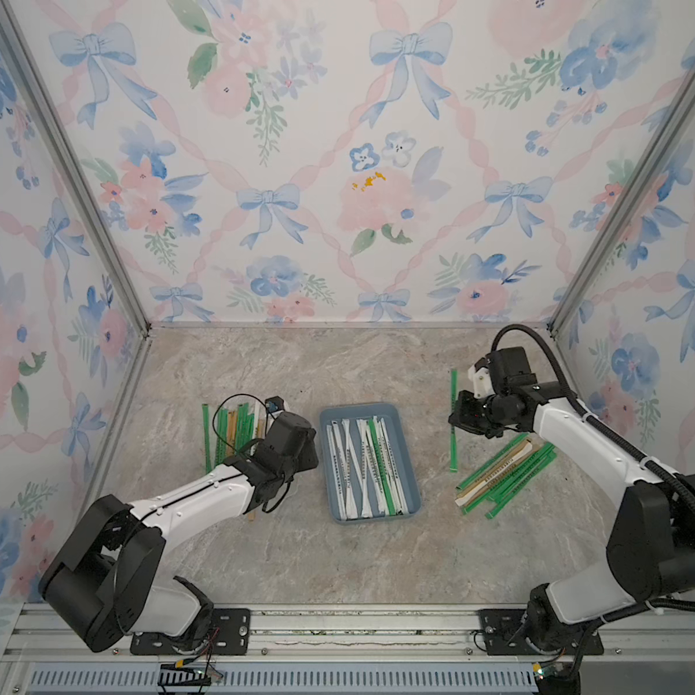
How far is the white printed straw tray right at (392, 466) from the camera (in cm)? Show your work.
Endpoints: (382, 420), (403, 512)
True span ≈ 21.7 cm
Span in pixels = sqrt((403 - 382)^2 + (512 - 420)^2) = 94 px
Focal length ≈ 430 px
Distance = focal length * true span / span in pixels = 430 * 21.7 / 94 = 99.3 cm
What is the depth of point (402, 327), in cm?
125.3
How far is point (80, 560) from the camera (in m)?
0.445
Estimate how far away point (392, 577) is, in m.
0.821
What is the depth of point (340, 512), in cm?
89.2
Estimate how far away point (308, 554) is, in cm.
84.7
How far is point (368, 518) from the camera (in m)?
0.877
